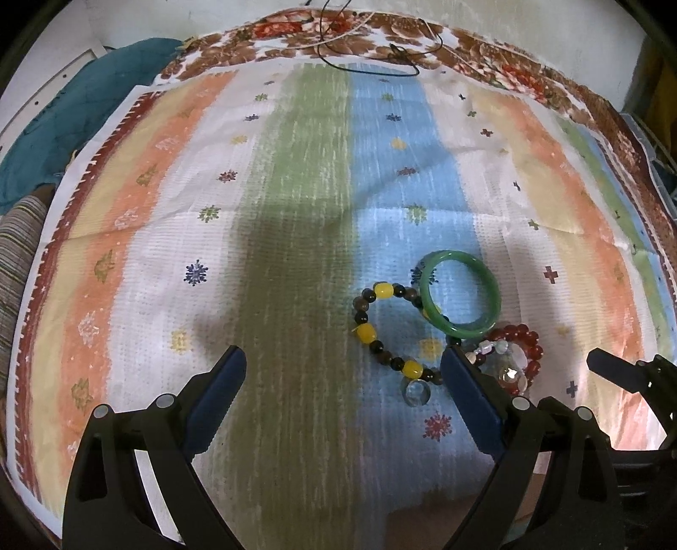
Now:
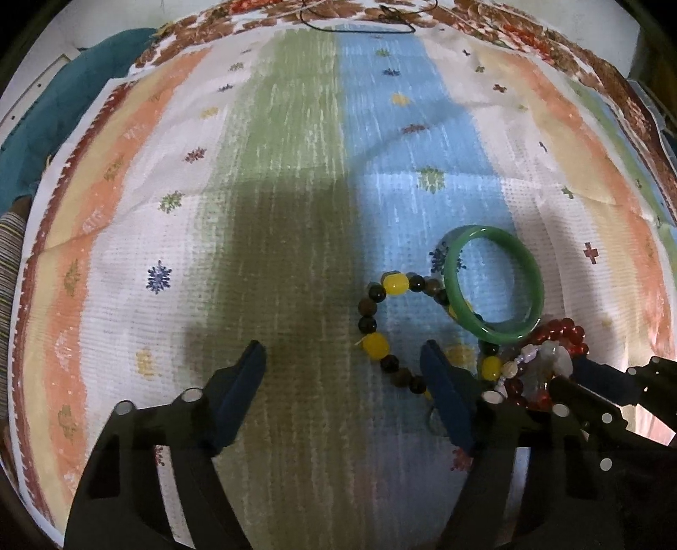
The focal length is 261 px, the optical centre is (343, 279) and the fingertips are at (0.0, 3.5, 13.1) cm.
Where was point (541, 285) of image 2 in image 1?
[499, 298]
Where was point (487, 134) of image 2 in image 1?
[467, 176]
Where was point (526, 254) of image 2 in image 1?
[488, 273]
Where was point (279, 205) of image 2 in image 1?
[299, 227]
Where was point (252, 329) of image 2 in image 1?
[275, 315]
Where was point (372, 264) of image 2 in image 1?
[366, 275]
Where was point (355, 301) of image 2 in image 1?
[353, 301]
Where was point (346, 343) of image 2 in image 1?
[345, 331]
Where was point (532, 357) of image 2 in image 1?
[489, 350]
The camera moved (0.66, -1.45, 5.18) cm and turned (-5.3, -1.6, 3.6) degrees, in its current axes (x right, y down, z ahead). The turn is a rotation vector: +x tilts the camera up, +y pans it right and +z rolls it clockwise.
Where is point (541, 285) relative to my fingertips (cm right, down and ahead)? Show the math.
Match in image 1: (499, 298)
Lens distortion: too large to triangulate
Depth ~ 13.3 cm
Right of the camera ~ 12.9 cm
Down from the camera ~ 0.4 cm
From the fingertips = (right, down, depth) - fingertips = (12.9, 0.4, 13.3) - (0.0, 3.5, 13.1) = (12.9, -3.1, 0.2) cm
Between the fingers? no
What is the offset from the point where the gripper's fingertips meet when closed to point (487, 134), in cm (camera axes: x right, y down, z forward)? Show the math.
Match in image 1: (467, 176)
Lens distortion: too large to triangulate
Depth ~ 18.0 cm
Right of the camera ~ 12.9 cm
Down from the camera ~ -12.9 cm
From the fingertips = (right, down, depth) - fingertips = (12.9, -12.9, 18.0) - (0.0, 3.5, 13.1) = (12.9, -16.4, 4.9) cm
Between the fingers? no
